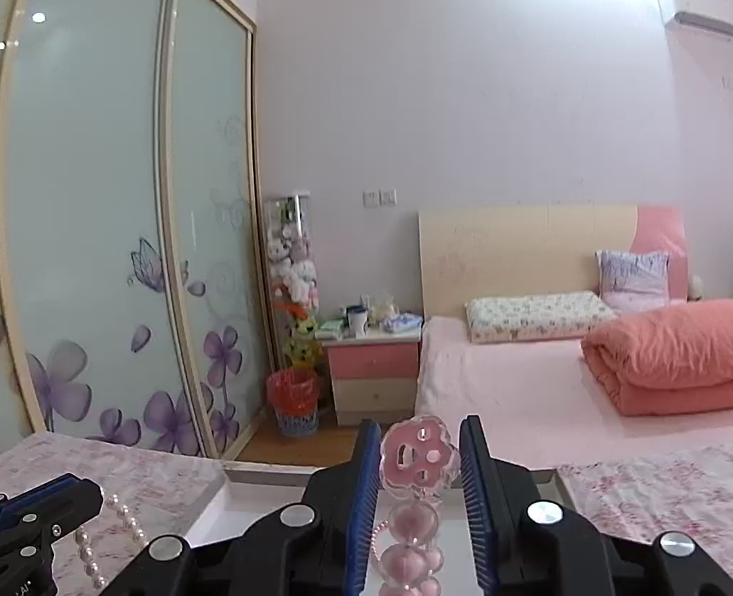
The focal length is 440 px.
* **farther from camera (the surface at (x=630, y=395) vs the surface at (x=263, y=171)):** The surface at (x=263, y=171).
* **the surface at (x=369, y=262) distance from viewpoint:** 2.34 metres.
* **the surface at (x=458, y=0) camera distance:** 2.00 metres.
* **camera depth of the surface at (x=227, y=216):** 2.05 metres.
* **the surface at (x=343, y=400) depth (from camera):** 2.11 metres.
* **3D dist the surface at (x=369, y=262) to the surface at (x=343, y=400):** 0.74 metres.
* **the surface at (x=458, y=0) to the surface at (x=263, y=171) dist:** 1.46 metres.
